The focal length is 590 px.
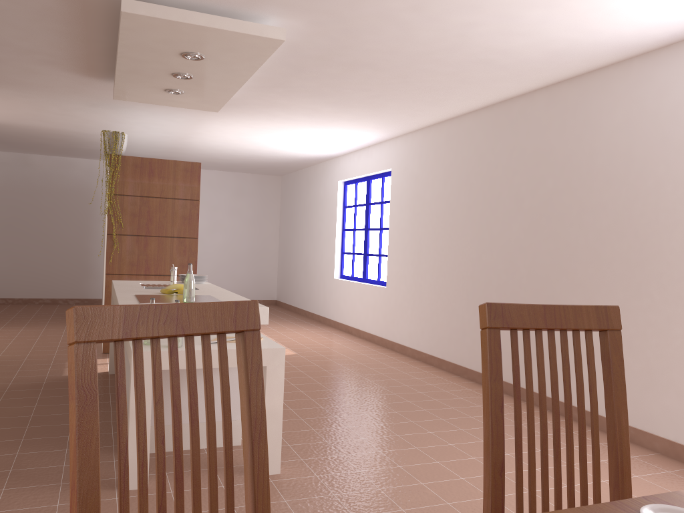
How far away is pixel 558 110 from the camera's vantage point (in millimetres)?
4526

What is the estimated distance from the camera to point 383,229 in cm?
747

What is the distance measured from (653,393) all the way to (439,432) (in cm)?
134

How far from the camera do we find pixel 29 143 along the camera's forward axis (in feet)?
28.4

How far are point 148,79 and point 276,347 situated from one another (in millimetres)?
2513

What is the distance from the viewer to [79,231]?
33.3ft

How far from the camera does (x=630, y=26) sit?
3.38 meters

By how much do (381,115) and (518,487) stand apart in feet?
16.5

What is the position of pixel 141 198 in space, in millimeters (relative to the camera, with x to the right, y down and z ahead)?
(-2046, -589, 6038)

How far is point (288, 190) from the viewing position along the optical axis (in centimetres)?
1097

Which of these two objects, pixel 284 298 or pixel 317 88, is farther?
pixel 284 298

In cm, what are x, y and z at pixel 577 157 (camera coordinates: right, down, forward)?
(172, -72, 433)

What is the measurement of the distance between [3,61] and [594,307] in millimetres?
4859

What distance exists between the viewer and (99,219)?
404 inches

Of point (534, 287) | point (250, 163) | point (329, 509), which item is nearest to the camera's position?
point (329, 509)

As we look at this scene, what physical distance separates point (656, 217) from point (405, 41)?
1.93 metres

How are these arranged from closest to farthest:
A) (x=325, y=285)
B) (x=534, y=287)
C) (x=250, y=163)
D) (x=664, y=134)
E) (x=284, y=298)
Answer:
(x=664, y=134), (x=534, y=287), (x=325, y=285), (x=250, y=163), (x=284, y=298)

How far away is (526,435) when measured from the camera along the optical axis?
3.85m

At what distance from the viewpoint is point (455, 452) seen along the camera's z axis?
11.3 feet

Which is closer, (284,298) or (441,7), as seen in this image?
(441,7)

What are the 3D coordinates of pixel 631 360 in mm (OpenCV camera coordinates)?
(1871, 671, 3827)

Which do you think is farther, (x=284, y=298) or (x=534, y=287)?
(x=284, y=298)

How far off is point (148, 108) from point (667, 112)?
15.3 feet
